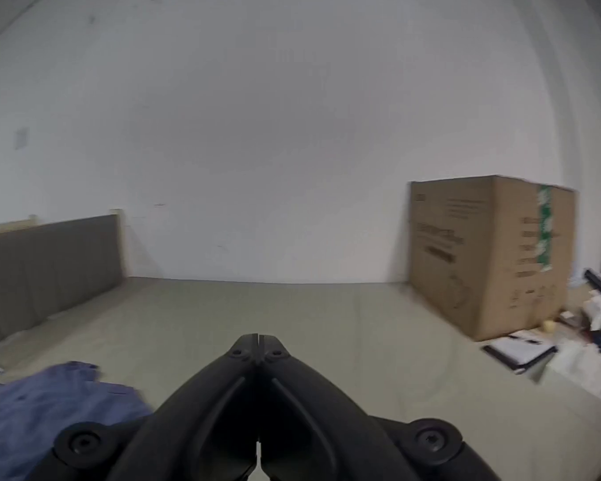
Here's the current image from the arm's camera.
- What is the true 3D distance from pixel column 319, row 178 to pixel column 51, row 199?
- Approximately 172.3 centimetres
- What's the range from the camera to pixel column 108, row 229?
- Approximately 99.0 centimetres
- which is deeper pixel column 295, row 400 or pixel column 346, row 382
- Pixel column 346, row 382
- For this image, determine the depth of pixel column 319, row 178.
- Approximately 112.8 centimetres
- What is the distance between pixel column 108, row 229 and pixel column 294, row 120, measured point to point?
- Approximately 105.7 centimetres
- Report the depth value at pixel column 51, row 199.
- Approximately 108.3 centimetres
